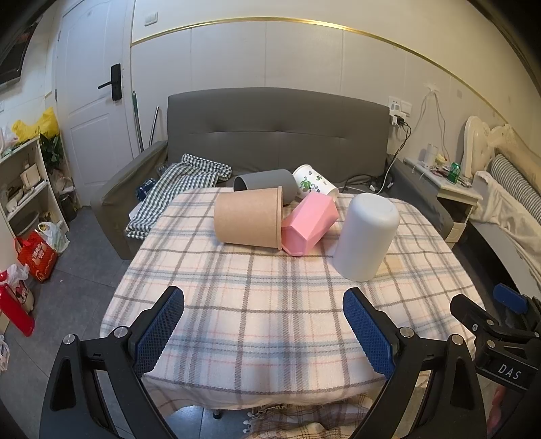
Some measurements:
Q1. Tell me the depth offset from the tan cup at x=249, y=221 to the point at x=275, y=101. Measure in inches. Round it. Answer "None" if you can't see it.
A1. 23 in

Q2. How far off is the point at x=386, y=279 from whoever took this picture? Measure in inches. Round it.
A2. 10 in

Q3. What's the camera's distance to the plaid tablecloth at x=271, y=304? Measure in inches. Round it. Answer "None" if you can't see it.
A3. 9 in

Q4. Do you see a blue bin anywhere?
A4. no

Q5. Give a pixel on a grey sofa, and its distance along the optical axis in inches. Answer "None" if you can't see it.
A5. x=271, y=135, 36 in

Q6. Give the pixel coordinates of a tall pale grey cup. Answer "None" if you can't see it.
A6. x=367, y=237

